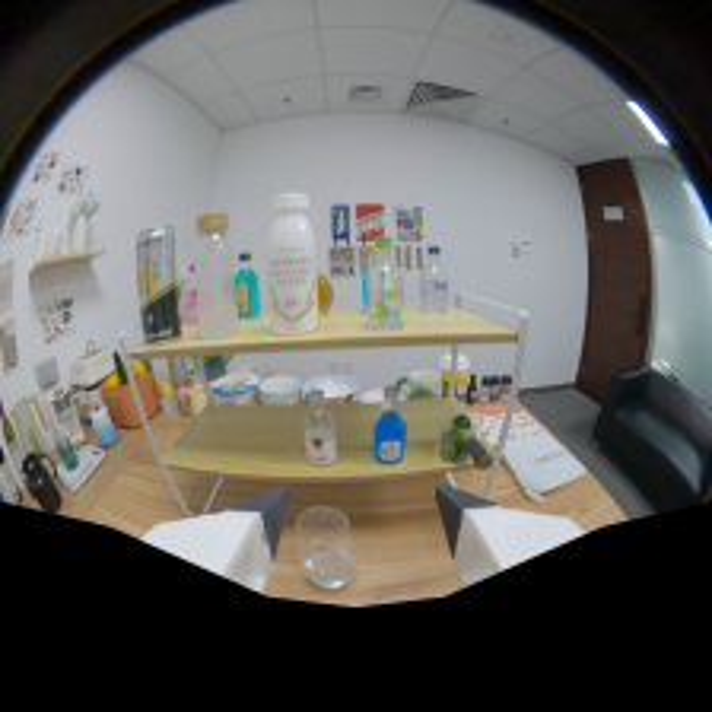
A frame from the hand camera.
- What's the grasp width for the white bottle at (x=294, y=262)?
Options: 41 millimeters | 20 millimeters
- 41 millimeters
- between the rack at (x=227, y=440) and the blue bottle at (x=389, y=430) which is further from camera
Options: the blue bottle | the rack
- the rack
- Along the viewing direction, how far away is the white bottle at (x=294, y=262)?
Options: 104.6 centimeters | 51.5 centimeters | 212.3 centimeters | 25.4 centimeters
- 25.4 centimeters
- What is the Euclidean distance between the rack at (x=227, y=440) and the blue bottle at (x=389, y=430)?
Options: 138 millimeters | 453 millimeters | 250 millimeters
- 250 millimeters
